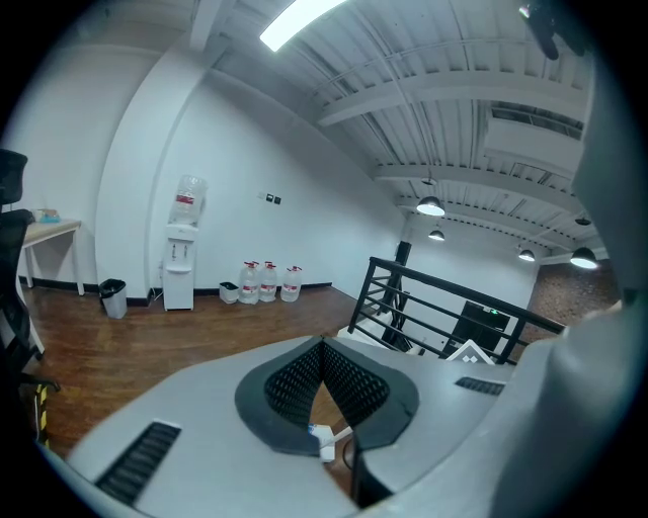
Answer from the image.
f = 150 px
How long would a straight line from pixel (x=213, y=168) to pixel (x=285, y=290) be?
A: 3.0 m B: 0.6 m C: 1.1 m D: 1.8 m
D
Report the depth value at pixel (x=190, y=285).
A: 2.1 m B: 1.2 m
B
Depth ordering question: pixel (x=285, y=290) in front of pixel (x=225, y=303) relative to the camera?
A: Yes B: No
B
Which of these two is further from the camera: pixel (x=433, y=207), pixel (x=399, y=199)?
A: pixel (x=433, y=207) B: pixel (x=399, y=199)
B
